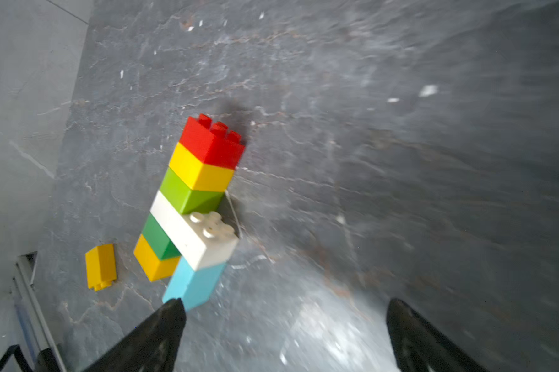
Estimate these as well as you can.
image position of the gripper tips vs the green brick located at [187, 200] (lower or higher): lower
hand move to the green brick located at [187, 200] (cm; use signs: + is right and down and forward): [-6.9, -1.7, 6.1]
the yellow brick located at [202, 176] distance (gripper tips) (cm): 9.4
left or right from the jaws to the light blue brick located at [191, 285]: left
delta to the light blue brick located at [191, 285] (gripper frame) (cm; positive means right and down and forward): [-6.5, 2.9, 3.6]
